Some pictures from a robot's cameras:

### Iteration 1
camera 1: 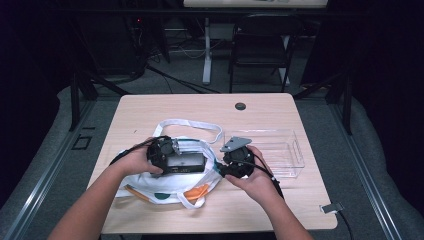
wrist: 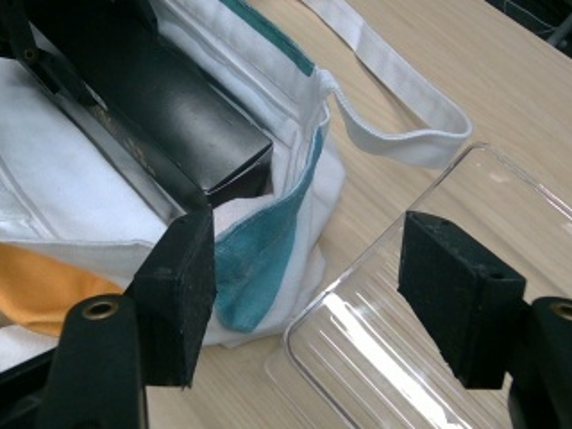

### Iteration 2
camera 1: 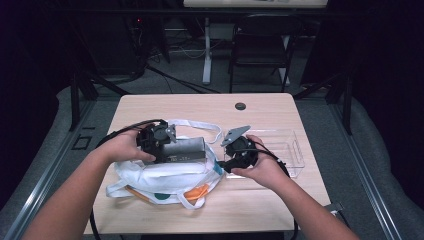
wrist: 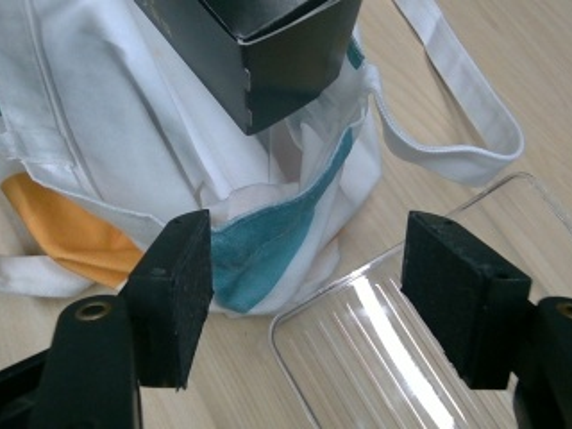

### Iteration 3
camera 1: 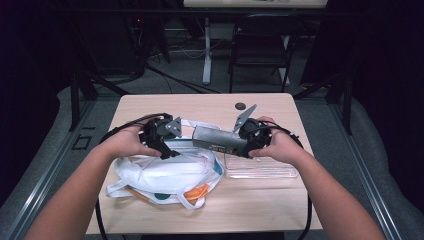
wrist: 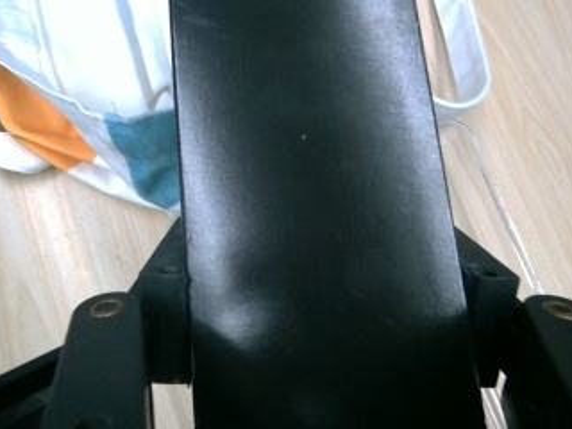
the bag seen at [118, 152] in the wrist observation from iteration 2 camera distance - 222 mm
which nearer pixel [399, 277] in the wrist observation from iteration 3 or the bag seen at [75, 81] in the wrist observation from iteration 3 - pixel [399, 277] in the wrist observation from iteration 3
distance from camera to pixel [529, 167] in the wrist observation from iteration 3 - 288 mm
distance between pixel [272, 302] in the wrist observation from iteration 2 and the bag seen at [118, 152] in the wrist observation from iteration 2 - 126 mm
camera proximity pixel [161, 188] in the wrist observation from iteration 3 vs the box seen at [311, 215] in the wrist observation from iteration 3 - the box seen at [311, 215] in the wrist observation from iteration 3
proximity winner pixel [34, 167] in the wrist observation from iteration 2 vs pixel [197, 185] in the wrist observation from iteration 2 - pixel [34, 167] in the wrist observation from iteration 2
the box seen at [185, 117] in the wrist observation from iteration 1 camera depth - 204 mm
